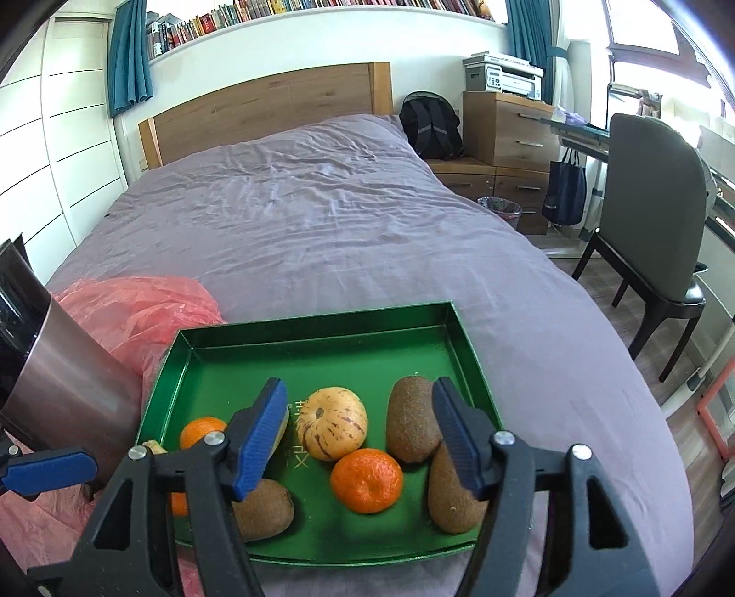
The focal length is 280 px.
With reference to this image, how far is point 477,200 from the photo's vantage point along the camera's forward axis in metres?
1.329

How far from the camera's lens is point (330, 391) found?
19.4 cm

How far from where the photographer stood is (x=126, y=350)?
0.254m

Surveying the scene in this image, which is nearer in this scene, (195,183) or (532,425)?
(532,425)

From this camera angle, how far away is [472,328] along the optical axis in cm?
27.0

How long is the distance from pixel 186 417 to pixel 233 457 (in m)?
0.208

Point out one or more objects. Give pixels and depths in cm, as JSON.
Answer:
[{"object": "tray", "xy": [322, 354], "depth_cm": 26.9}, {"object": "orange tangerine", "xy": [367, 480], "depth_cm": 14.5}, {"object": "melon", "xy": [331, 423], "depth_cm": 17.4}]

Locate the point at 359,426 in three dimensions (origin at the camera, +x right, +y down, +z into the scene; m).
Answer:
(0.001, 0.077, 0.174)

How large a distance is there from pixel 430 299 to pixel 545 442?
0.194 meters

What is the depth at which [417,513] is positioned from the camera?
0.151 m

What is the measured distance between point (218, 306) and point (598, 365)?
1.499 feet

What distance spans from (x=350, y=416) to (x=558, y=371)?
0.657 ft

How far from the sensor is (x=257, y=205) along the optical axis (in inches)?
24.79

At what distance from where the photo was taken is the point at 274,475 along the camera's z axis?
0.180m

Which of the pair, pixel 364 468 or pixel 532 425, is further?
pixel 532 425

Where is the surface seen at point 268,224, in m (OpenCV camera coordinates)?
(-0.180, -0.166, 0.526)

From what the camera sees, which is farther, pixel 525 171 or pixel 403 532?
pixel 525 171

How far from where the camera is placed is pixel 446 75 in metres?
1.179
